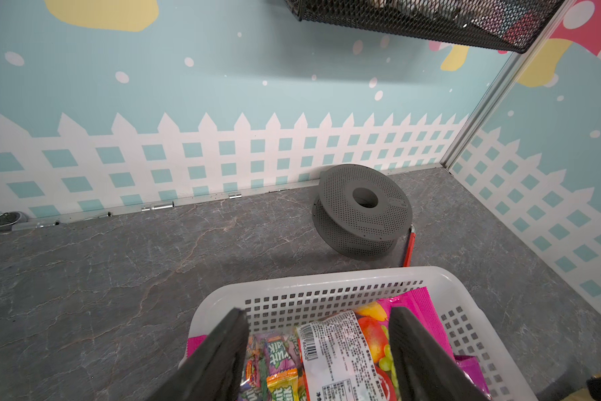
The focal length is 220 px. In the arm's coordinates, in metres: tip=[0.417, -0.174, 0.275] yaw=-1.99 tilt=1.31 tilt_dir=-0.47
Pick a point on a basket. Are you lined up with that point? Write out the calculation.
Basket: at (288, 301)
Going straight down, the gripper lands at: (285, 390)
Offset right in the picture ≈ -0.001 m
Offset up in the picture ≈ 0.086 m
Picture right, in the arm's axes = (cos(yaw), sin(yaw)) = (cos(-1.99), sin(-1.99)) = (-0.407, -0.913)
Picture up, in the arm's axes = (-sin(yaw), cos(yaw)) = (0.913, -0.407)
Move = offset right · picture right + offset up · picture up = -0.001 · (-0.407, -0.913) + 0.086 · (0.913, -0.407) = (0.079, -0.034) m
Target = tip + move = (0.417, -0.174) + (0.079, -0.034) = (0.496, -0.208) m
Distance to move = √(0.079² + (-0.034)²) = 0.086 m
Lined up (within 0.02 m)? 0.086 ≥ 0.02, so no
